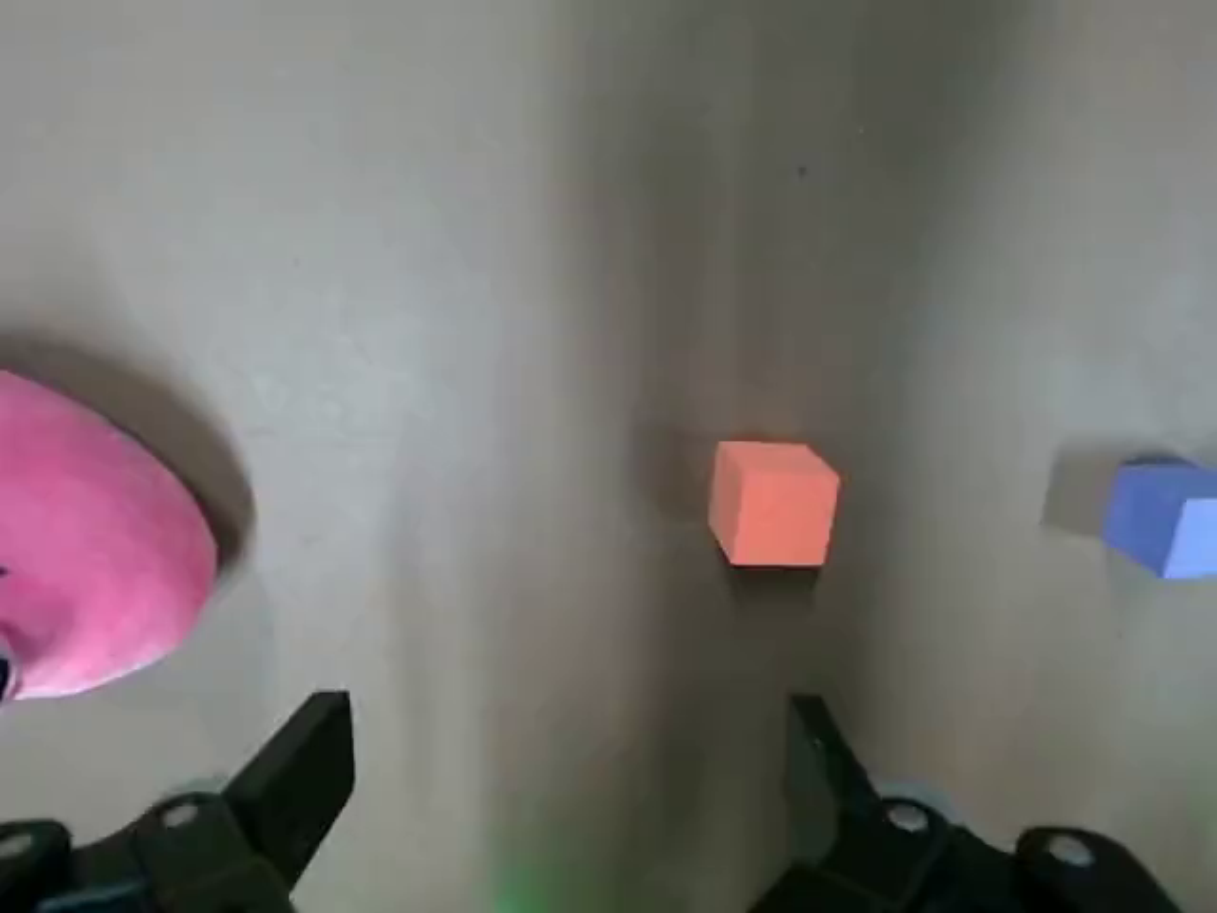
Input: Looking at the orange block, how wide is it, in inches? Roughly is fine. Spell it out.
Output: Three inches.
